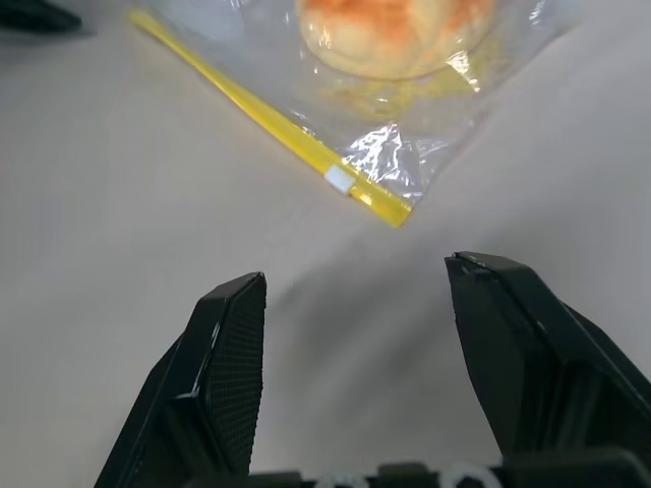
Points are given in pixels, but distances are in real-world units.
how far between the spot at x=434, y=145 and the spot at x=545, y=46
79 mm
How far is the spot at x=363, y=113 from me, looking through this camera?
180 mm
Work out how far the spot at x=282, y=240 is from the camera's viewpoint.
155 mm
